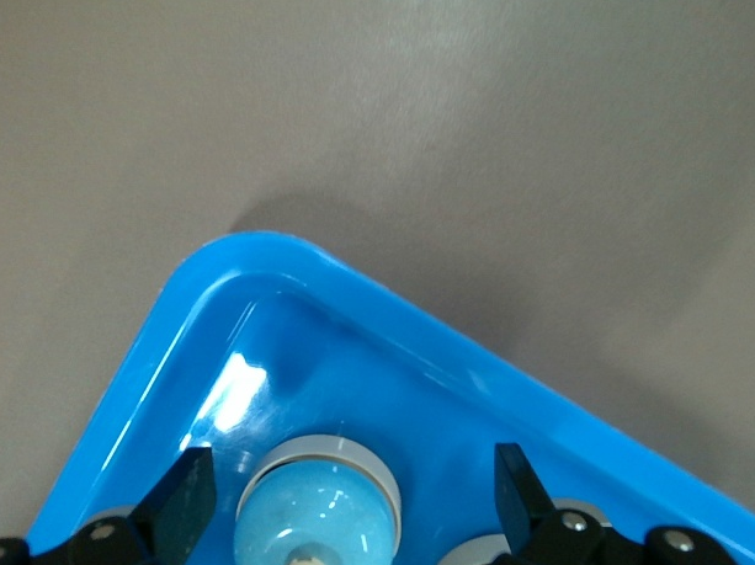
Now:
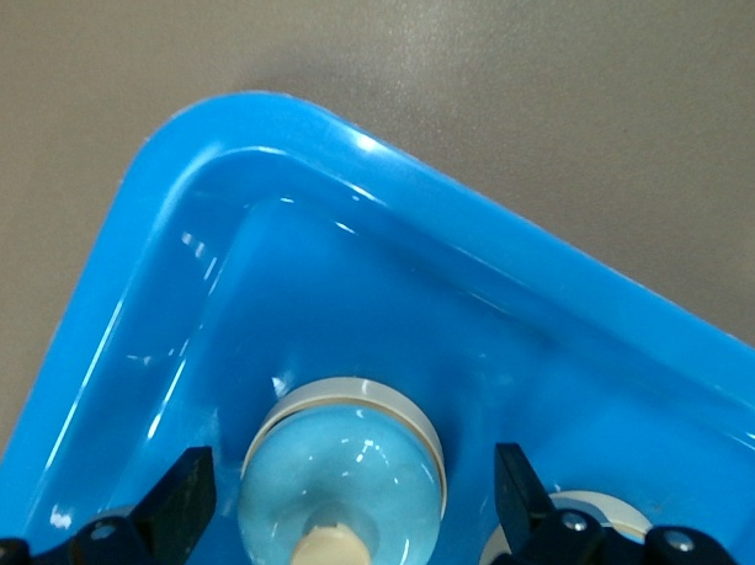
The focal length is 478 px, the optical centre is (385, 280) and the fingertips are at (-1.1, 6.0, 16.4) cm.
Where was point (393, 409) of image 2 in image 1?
[361, 465]
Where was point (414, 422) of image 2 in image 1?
[377, 476]
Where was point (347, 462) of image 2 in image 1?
[322, 508]
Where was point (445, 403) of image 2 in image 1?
[404, 458]
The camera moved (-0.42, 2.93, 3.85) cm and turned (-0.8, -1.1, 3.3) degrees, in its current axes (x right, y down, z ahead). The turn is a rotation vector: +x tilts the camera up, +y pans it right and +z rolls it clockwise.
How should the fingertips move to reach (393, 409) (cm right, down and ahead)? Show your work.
Match in image 1: (361, 465)
Lens distortion: small
Without the rotation = (361, 465) rotated by (0.8, 1.1, -3.3) degrees = (381, 458)
Parallax in y = 458 - 409 = 49 px
Pixels from centre = 458 - 280 = 178 px
Depth = (focal length * move down - pixels from centre * move ahead) / parallax = (478 * 2.93 - 178 * 3.85) / 49 = (1400.54 - 685.3) / 49 = 715.24 / 49 = 14.6 cm
Right of the camera = (x - centre x) * depth / focal length = (393 - 385) * 14.6 / 478 = 0.2 cm
Down from the camera = (y - centre y) * depth / focal length = (409 - 280) * 14.6 / 478 = 3.9 cm
Offset = (right, down, depth) - fingertips = (0.2, 3.9, 14.6) - (-1.1, 6.0, 16.4) = (1.3, -2.1, -1.8) cm
Between the fingers? no
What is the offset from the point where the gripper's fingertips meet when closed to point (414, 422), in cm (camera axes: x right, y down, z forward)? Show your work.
Match in image 1: (377, 476)
Lens distortion: small
Without the rotation = (377, 476) rotated by (0.8, 1.1, -3.3) degrees = (397, 468)
Parallax in y = 468 - 422 = 46 px
Pixels from centre = 468 - 280 = 188 px
Depth = (focal length * move down - pixels from centre * move ahead) / parallax = (478 * 2.93 - 188 * 3.85) / 46 = (1400.54 - 723.8) / 46 = 676.74 / 46 = 14.7 cm
Right of the camera = (x - centre x) * depth / focal length = (414 - 385) * 14.7 / 478 = 0.9 cm
Down from the camera = (y - centre y) * depth / focal length = (422 - 280) * 14.7 / 478 = 4.4 cm
Offset = (right, down, depth) - fingertips = (0.9, 4.4, 14.7) - (-1.1, 6.0, 16.4) = (2.0, -1.6, -1.7) cm
Between the fingers? maybe
